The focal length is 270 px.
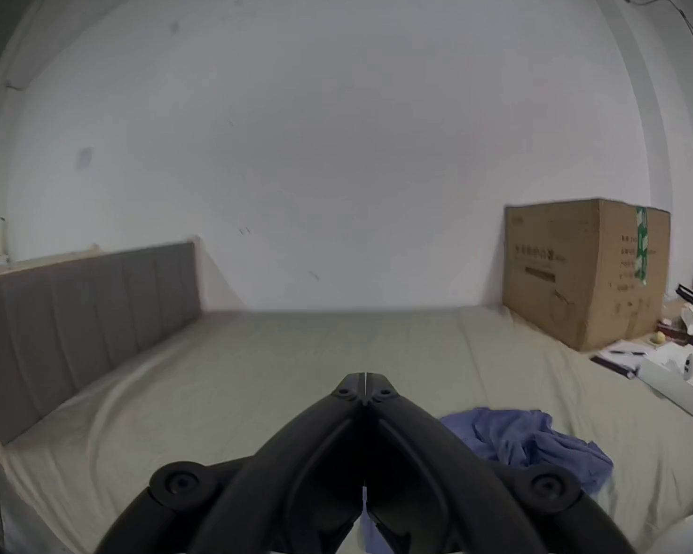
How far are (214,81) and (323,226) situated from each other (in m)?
1.018

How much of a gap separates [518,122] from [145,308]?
1868 mm

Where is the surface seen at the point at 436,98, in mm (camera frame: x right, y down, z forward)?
(419, -850, 1035)

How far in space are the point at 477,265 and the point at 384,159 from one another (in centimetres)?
66.7

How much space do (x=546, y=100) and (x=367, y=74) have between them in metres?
1.021

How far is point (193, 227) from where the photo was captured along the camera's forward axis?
1.199 meters

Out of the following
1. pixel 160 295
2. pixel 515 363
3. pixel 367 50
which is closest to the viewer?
pixel 515 363

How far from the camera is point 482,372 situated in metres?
0.620

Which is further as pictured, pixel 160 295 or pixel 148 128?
pixel 148 128

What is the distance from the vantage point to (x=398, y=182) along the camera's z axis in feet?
3.690

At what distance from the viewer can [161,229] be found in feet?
3.955

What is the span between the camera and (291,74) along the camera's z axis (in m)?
1.045

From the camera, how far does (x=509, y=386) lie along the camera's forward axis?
0.537m

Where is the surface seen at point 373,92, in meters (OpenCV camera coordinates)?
(0.113, -0.861, 1.047)

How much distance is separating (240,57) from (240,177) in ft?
2.317

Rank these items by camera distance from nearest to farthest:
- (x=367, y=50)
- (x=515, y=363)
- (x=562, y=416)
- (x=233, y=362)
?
(x=562, y=416) < (x=515, y=363) < (x=233, y=362) < (x=367, y=50)

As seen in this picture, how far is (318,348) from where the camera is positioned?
0.839 m

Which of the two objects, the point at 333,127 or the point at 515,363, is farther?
the point at 333,127

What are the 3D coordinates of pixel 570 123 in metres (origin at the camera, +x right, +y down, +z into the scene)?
(1.281, -0.874, 0.990)

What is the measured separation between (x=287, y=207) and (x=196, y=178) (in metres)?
0.521

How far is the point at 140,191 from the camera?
1.172 metres

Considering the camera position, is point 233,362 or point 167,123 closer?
point 233,362

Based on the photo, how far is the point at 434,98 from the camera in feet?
3.397
